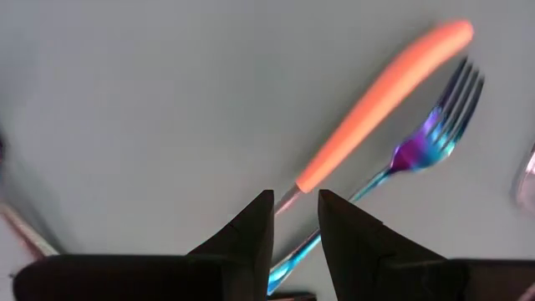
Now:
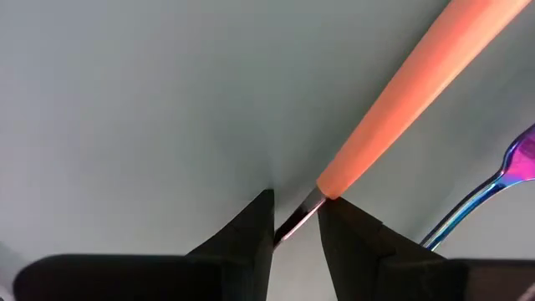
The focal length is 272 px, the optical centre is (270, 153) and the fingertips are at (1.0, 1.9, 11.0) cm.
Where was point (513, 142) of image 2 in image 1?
[401, 143]
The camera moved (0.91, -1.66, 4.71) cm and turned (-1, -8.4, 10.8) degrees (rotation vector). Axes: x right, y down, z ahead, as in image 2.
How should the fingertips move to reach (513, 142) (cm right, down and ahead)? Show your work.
Match in image 1: (401, 143)
Lens distortion: small
Without the rotation = (401, 143) rotated by (1, 8.4, -10.8) degrees = (449, 107)
Shift in x = 449 - 513 = -64 px
Pixels from centre = 449 - 270 = 179 px
Depth = (focal length · move right - pixels from centre · move ahead) / shift = (272 · 0.91 - 179 · 4.71) / (-64) = (247.52 - 843.09) / (-64) = -595.57 / (-64) = 9.3 cm
Right of the camera ≈ 8.5 cm
Down from the camera ≈ -0.4 cm
Offset = (right, down, depth) - fingertips = (8.5, -0.4, 9.3) - (1.0, 1.9, 11.0) = (7.5, -2.3, -1.7) cm
Between the fingers? no
